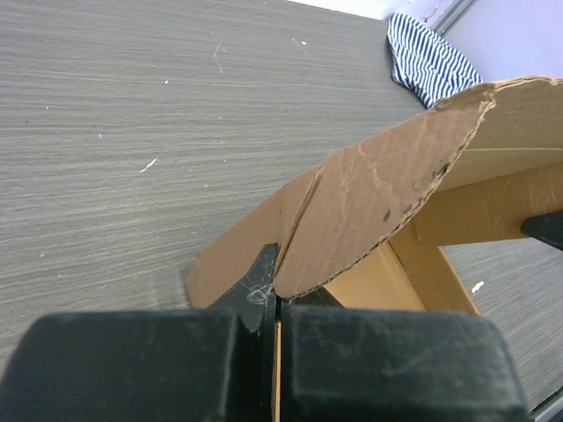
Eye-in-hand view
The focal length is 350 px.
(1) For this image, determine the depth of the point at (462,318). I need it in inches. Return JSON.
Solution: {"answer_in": 1.3}
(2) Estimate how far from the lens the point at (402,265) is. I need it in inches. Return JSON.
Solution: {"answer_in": 15.8}
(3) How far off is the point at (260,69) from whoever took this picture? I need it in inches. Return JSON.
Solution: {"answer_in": 19.4}
